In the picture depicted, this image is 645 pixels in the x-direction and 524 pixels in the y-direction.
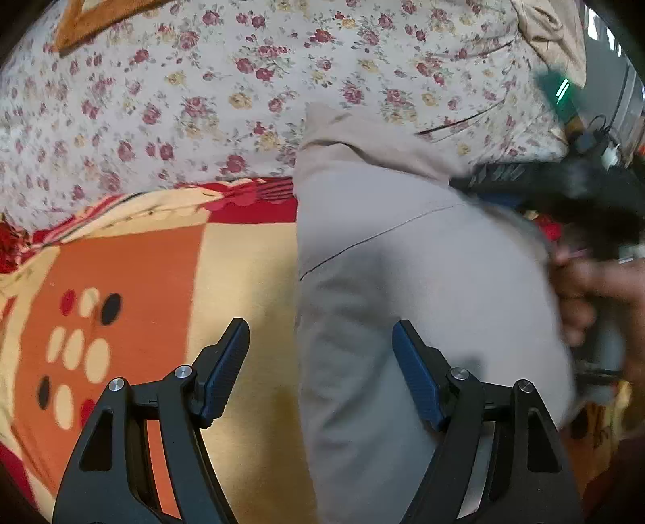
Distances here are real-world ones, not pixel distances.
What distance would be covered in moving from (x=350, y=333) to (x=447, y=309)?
5.0 centimetres

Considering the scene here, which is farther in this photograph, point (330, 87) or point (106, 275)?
point (330, 87)

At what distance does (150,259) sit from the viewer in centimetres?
20.0

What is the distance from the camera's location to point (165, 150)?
0.781ft

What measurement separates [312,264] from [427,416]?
0.314ft

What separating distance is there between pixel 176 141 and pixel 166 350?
0.24m

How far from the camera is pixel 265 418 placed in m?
0.12

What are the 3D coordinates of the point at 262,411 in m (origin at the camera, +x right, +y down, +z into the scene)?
(-0.033, 0.086, 0.125)

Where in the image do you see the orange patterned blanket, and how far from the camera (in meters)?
[121, 274], 0.185 meters

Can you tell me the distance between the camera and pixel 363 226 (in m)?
0.14

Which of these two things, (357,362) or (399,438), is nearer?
(399,438)

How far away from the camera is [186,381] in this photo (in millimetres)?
67

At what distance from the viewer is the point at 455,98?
27.4cm

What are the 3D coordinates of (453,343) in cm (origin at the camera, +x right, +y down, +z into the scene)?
(6.2, 3.6, 9.9)

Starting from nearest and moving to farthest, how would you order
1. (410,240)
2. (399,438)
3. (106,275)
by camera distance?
(399,438) → (410,240) → (106,275)

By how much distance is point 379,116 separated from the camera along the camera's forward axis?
271 mm

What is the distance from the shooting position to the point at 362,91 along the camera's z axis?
257 mm

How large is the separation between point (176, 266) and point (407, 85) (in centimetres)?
35.9

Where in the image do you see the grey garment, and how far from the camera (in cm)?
(403, 282), 12.0 cm

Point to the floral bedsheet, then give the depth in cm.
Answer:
(202, 101), 22.5 cm
